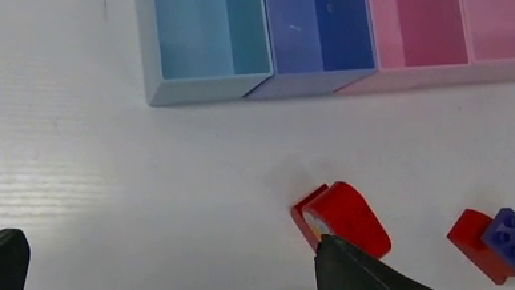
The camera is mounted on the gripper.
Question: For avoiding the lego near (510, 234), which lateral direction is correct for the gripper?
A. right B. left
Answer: B. left

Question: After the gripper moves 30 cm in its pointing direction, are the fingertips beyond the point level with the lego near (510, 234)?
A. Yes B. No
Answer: A. Yes

